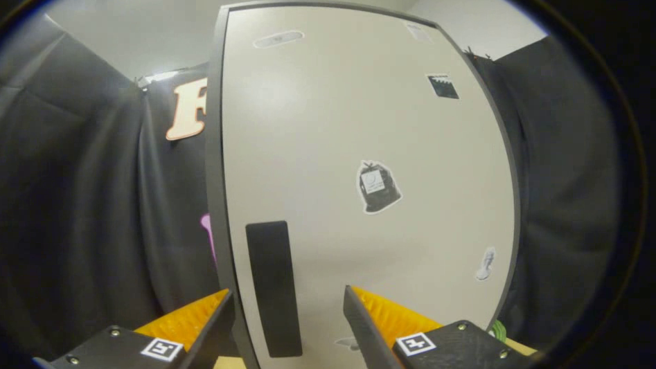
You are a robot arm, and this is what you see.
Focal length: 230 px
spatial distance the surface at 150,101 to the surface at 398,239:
114.0 centimeters
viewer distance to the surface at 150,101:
74.2 centimeters
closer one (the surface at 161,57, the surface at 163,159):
the surface at 163,159
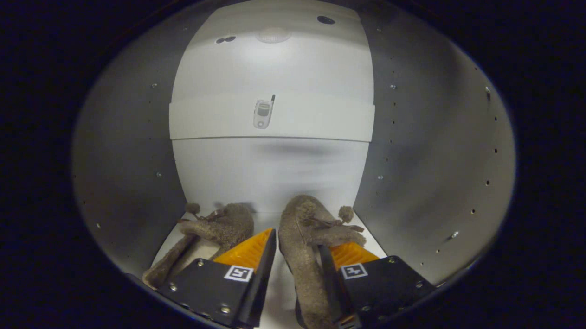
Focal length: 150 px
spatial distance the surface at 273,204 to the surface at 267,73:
23.9 centimeters
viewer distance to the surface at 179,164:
20.3 centimeters
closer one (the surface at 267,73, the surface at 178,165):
the surface at 267,73
